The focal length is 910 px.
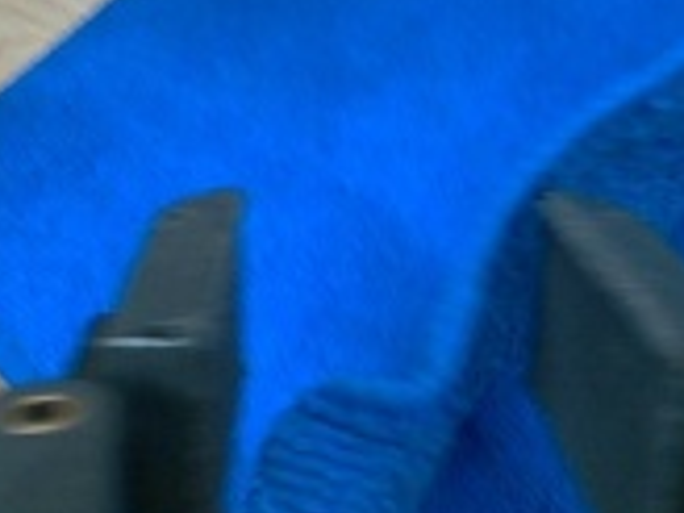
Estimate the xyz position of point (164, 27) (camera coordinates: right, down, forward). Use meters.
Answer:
(-0.037, -0.047, 0.183)

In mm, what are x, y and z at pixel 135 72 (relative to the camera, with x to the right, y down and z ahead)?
(-41, -37, 179)

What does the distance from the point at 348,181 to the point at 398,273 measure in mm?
22

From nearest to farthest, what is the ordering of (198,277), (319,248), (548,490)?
1. (198,277)
2. (548,490)
3. (319,248)

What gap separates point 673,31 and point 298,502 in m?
0.12

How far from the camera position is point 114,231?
16.2cm

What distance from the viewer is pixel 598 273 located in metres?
0.08

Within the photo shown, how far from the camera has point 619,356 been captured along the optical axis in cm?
7.7

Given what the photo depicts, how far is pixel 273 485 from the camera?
0.318 ft

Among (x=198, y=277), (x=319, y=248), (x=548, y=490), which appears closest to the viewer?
(x=198, y=277)

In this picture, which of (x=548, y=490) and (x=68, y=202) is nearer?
(x=548, y=490)

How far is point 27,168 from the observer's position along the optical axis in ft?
0.56

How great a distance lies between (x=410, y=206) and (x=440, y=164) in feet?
0.03

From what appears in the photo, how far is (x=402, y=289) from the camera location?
0.14 metres

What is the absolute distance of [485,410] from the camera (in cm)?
12.1

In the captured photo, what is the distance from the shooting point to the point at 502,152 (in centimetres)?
15.9

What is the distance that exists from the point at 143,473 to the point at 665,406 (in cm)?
4.0

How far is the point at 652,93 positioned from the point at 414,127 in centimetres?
4.3

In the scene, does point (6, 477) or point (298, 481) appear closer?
point (6, 477)

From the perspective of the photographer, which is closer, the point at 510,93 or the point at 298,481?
the point at 298,481

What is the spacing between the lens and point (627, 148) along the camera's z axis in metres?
0.14

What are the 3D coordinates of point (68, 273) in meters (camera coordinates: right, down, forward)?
(-0.048, 0.003, 0.159)

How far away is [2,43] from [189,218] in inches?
4.88
